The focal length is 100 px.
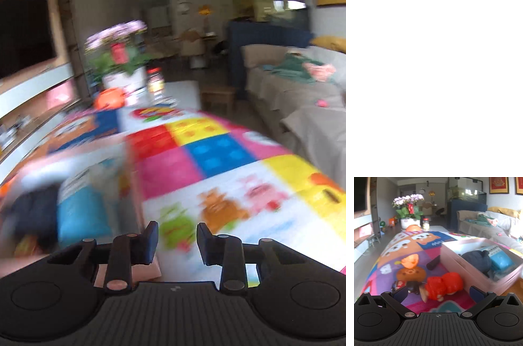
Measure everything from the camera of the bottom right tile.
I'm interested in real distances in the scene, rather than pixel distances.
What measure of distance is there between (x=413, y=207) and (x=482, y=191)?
79.64 inches

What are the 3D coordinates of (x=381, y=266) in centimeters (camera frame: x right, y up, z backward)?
(-19.6, -1.8, -29.2)

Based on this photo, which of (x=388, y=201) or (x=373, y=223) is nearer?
(x=373, y=223)

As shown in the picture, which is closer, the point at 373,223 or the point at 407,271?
the point at 407,271

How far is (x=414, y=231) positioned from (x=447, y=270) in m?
0.406

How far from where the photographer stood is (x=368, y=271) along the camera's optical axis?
1087mm

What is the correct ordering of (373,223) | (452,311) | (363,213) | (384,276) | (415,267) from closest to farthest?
(452,311)
(384,276)
(415,267)
(363,213)
(373,223)

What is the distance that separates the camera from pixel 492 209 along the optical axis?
162.7 cm

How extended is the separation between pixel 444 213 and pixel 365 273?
11.349 feet

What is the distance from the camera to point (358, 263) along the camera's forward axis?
125.4 cm

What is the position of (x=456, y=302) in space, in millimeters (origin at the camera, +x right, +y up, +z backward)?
(36, -86, -186)

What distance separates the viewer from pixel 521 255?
363mm

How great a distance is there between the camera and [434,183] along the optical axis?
3.915m

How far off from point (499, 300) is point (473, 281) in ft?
0.331

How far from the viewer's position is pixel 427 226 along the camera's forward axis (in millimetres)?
1216

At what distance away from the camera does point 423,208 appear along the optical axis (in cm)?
336.7

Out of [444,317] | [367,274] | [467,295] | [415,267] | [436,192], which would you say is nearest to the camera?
[444,317]

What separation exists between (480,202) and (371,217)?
2780 mm

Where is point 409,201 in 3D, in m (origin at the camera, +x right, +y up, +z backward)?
(-0.346, 0.735, -0.991)

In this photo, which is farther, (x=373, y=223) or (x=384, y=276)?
(x=373, y=223)

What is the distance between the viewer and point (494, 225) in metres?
1.389

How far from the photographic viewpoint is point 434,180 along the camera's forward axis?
3.803 meters

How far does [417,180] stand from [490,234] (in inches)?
202.92
